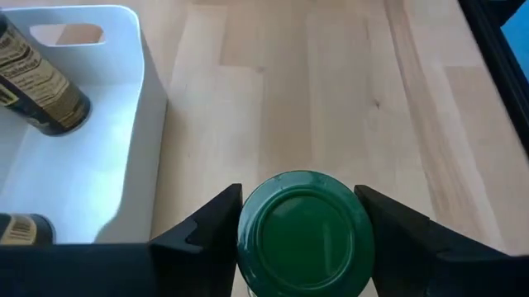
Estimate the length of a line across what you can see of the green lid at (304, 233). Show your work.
Actual size ≈ 4.1 cm
Edge pixels: (238, 234), (371, 233)
Size in pixels = √((371 − 238)² + (234 − 233)²) = 133 px
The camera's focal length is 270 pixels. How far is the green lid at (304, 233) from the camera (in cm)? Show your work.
Distance from the camera = focal length × actual size ÷ size in pixels = 270 × 4.1 ÷ 133 = 8.3 cm
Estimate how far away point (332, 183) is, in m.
0.087
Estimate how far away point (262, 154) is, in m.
0.234
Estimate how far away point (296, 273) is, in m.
0.079
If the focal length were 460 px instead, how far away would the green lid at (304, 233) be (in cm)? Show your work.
Distance from the camera = focal length × actual size ÷ size in pixels = 460 × 4.1 ÷ 133 = 14.2 cm
